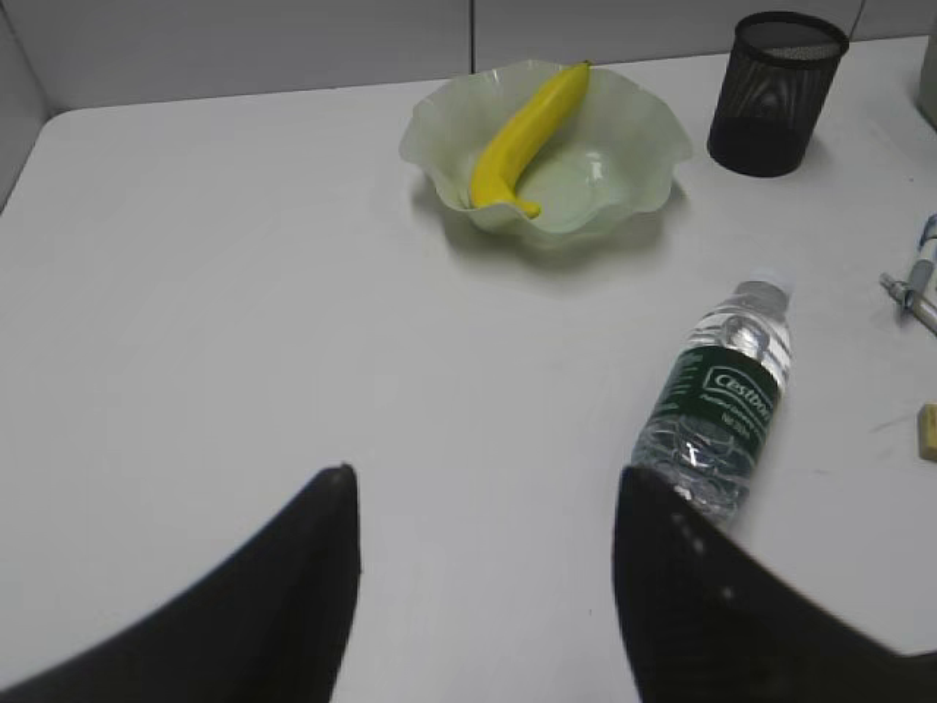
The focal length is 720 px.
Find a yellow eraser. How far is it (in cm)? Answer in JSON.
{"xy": [928, 413], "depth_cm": 41.6}
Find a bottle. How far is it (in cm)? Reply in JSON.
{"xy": [704, 435], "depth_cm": 35.7}
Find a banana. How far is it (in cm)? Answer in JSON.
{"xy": [516, 145], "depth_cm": 56.2}
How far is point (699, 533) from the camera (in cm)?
9.4
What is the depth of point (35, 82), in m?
0.646
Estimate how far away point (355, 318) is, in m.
0.488
